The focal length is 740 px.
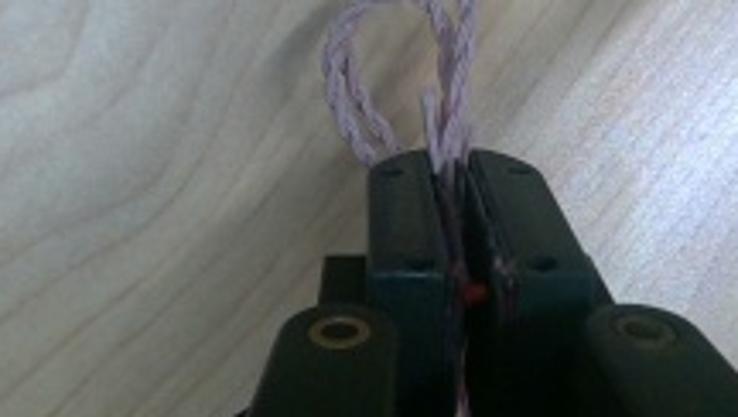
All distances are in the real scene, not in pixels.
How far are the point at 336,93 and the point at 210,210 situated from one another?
0.030 meters

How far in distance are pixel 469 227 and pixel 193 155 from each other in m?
0.056

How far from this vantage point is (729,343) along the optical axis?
12.6 cm

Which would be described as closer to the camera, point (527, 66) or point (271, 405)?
point (271, 405)

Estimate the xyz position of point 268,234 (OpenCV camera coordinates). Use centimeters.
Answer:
(-1.7, 0.4, 12.8)

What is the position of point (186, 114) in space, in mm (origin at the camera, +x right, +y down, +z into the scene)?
(-31, -16, 127)

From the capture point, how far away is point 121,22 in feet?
0.415

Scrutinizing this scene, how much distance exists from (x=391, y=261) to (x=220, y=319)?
5.8 centimetres

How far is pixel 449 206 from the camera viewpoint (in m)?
0.097

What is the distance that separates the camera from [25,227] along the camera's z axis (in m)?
0.129

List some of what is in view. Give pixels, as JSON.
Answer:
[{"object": "thin twisted pale pink cord", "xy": [398, 63]}]

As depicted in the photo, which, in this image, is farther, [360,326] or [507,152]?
[507,152]

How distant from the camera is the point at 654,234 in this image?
0.125m

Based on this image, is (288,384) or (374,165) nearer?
(288,384)

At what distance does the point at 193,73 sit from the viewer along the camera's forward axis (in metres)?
0.127

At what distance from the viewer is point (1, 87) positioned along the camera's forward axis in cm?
12.8

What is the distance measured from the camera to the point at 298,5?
0.125m
